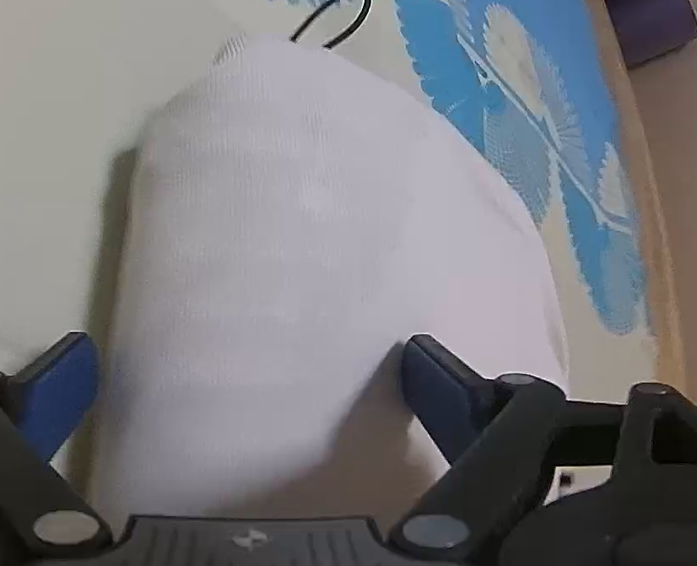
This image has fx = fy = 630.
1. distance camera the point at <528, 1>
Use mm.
It's 743 millimeters away.
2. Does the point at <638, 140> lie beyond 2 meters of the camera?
nope
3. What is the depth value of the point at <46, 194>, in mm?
Maybe 180 millimeters.
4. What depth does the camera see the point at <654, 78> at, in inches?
That's 52.2 inches.
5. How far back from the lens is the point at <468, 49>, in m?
0.514 meters from the camera.
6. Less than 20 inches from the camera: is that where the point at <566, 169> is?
nope
